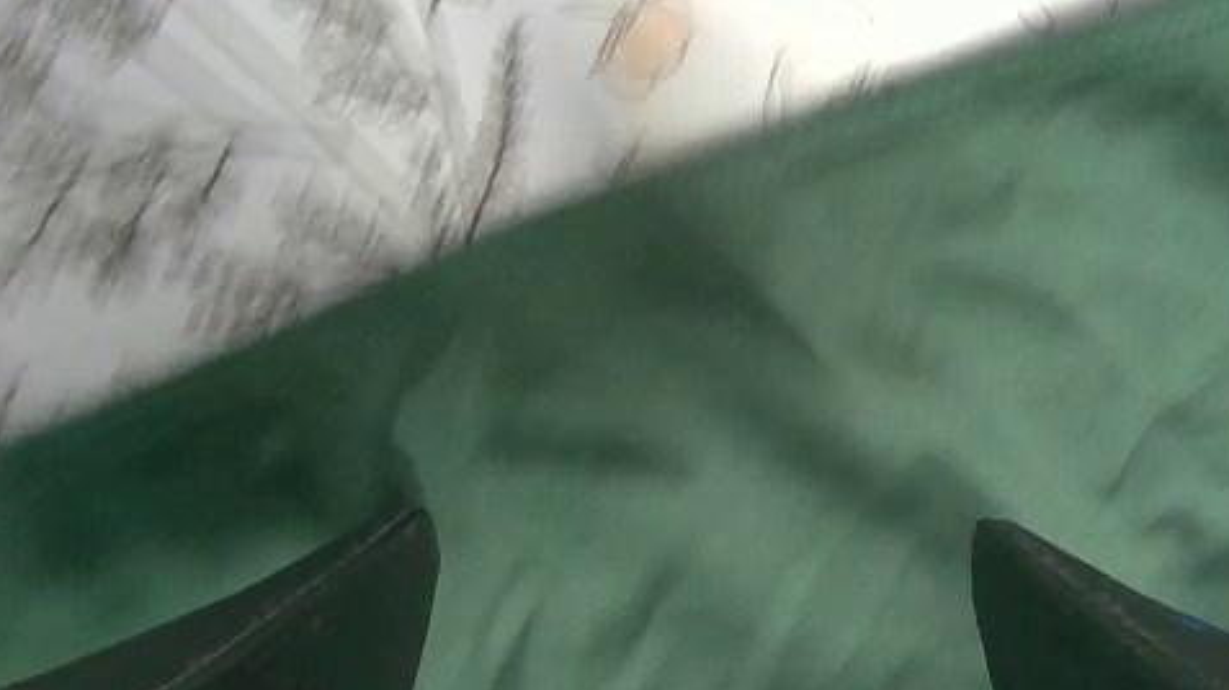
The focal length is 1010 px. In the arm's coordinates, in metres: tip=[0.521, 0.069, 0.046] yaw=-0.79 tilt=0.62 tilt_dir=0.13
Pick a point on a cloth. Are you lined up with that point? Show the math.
Cloth: at (709, 415)
Where the gripper would land if it went straight down: (646, 476)
Error right in the image ≈ 0.012 m
Error up in the image ≈ 0.009 m
Image right, in the arm's axes = (cos(yaw), sin(yaw)) = (cos(-0.79), sin(-0.79)) = (0.704, -0.710)
Image up, in the arm's axes = (-sin(yaw), cos(yaw)) = (0.710, 0.704)
Move = error right × image right + error up × image up = 0.012 × (0.704, -0.710) + 0.009 × (0.710, 0.704) = (0.015, -0.002) m
Target = tip + move = (0.521, 0.069) + (0.015, -0.002) = (0.536, 0.067) m
Distance to move = √(0.015² + (-0.002)²) = 0.015 m
Lined up (within 0.02 m)? 0.015 < 0.02, so yes
